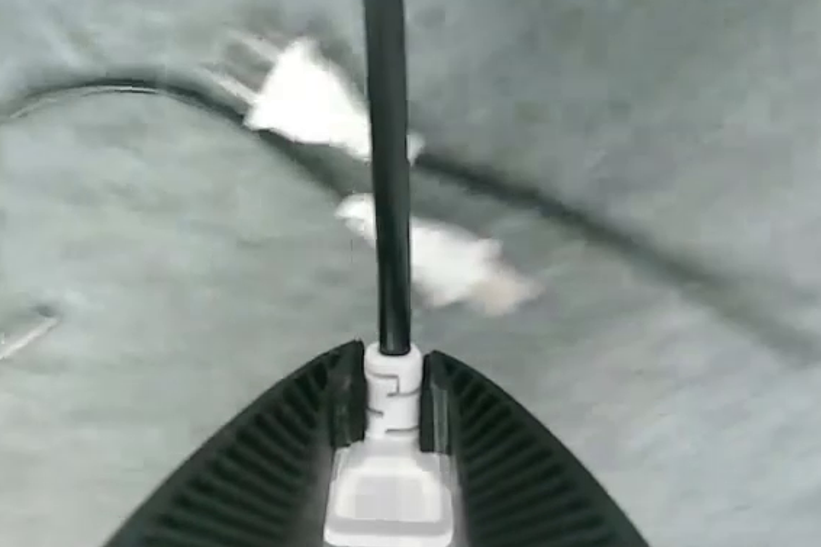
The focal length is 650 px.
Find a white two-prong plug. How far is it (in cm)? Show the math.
Location: (303, 99)
Opposite edges: (283, 135), (310, 39)
Span in pixels = sqrt((310 - 283)**2 + (135 - 39)**2) = 100 px
Actual span ~ 2.7 cm
Distance = focal length * actual span / span in pixels = 650 * 2.7 / 100 = 17.6 cm
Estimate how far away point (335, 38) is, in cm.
16.9
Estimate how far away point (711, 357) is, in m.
0.207
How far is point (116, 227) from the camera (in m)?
0.194
